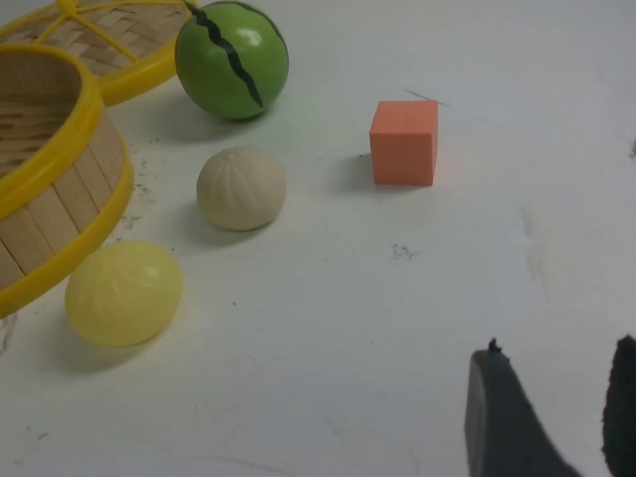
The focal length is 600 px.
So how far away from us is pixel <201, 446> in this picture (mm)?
251 mm

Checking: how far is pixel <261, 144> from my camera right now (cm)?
40.9 cm

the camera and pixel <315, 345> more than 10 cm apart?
yep

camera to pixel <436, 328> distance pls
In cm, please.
27.6 cm

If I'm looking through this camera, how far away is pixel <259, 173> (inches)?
13.0 in

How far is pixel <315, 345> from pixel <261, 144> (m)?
0.176 m

